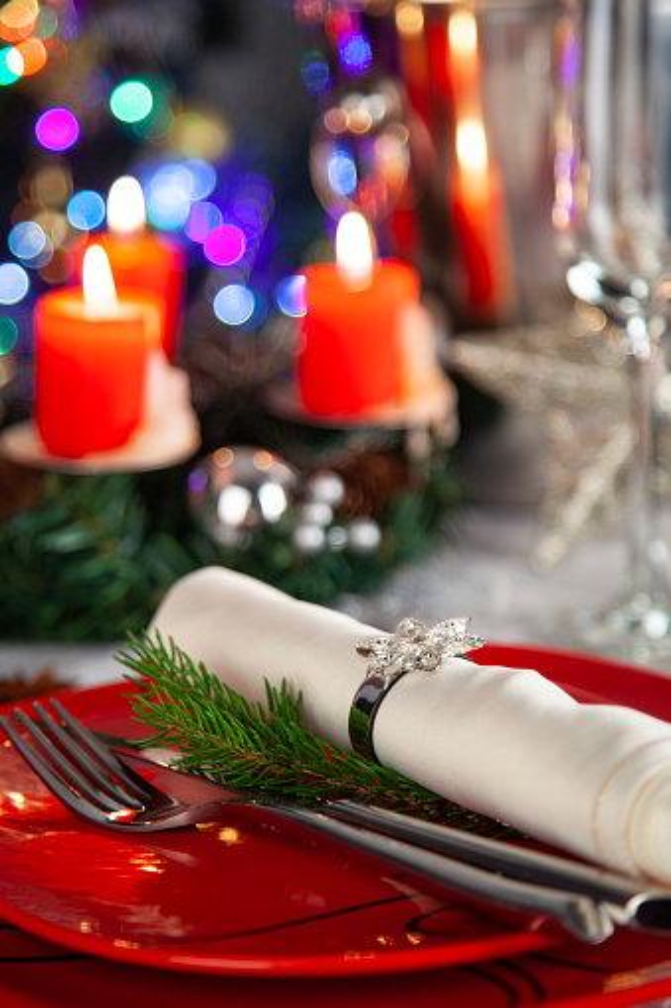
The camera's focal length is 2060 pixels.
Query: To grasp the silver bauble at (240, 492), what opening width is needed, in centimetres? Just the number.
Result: 4.1
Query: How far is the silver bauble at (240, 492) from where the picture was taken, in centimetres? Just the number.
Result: 94.1
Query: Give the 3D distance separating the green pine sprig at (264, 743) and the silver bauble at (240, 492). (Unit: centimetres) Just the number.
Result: 31.4
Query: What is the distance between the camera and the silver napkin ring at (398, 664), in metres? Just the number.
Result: 0.630
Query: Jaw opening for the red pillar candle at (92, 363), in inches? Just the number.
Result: 2.0
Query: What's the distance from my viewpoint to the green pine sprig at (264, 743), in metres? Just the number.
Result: 0.638
